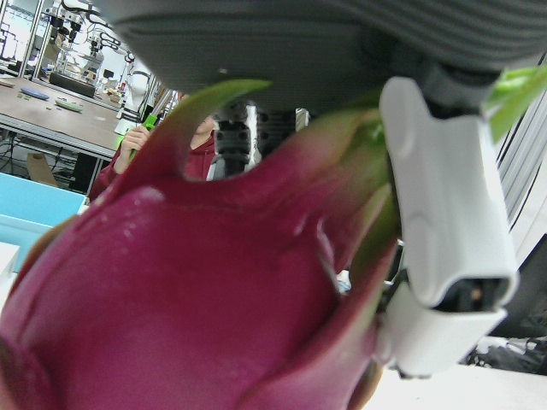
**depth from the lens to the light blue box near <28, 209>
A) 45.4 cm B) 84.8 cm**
B

